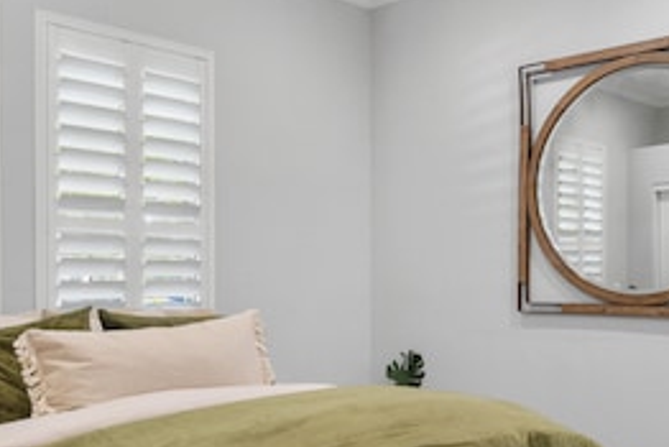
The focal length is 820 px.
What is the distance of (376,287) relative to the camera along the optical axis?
4.57 metres

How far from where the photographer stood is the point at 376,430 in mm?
1860

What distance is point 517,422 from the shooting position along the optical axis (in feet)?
6.76

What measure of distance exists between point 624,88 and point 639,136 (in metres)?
0.22

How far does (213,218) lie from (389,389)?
1.72 meters

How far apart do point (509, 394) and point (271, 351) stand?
1.19 m

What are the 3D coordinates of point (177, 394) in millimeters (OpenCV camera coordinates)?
(-463, 511, 2410)

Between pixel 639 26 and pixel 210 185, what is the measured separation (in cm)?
199

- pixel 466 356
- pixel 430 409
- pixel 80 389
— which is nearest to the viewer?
pixel 430 409

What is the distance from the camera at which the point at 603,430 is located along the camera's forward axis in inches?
141

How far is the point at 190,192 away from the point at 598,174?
183 cm

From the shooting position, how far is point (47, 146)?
10.9 ft

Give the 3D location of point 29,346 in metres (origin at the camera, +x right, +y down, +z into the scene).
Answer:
(-0.95, 0.39, 2.56)

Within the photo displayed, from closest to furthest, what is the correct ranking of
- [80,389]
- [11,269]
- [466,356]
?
1. [80,389]
2. [11,269]
3. [466,356]

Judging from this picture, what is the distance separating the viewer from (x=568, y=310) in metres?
3.72

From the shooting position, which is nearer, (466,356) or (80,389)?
(80,389)

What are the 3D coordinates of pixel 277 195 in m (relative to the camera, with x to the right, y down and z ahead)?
(-0.28, -0.13, 4.17)

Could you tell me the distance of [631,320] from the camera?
3.54 meters

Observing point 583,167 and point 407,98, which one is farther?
point 407,98

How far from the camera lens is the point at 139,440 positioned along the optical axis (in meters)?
1.73

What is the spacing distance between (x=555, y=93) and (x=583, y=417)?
1.49m

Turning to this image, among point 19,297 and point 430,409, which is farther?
point 19,297

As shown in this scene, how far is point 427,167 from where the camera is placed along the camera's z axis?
14.3 feet
